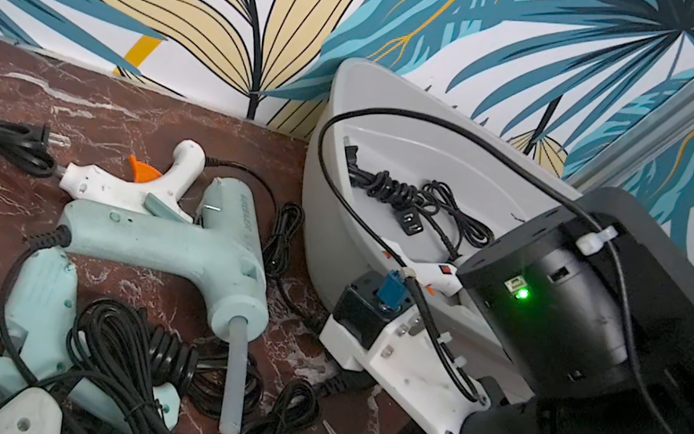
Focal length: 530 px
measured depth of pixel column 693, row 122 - 0.846 m
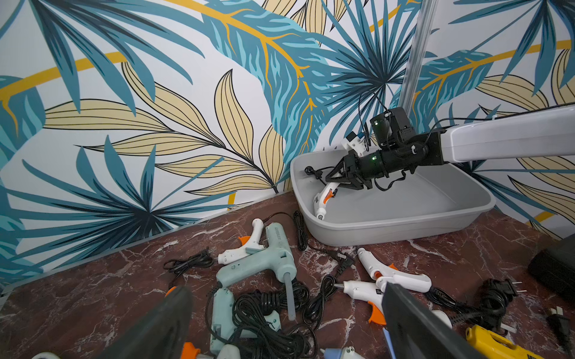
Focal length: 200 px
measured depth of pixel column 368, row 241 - 0.459 m
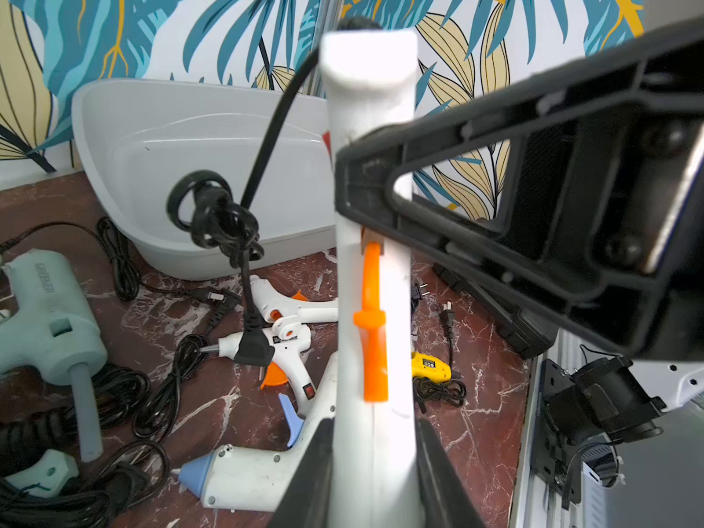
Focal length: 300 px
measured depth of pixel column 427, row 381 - 0.395 m
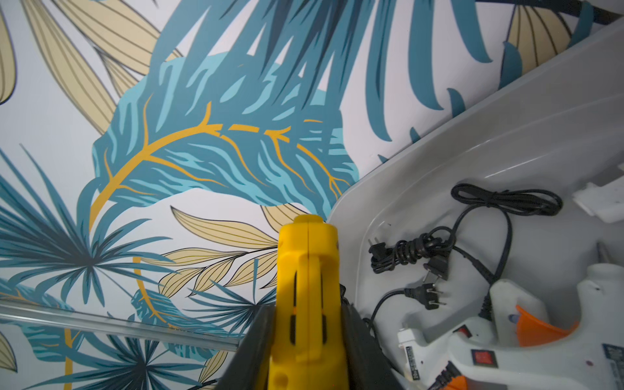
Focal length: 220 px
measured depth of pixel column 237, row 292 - 0.596 m
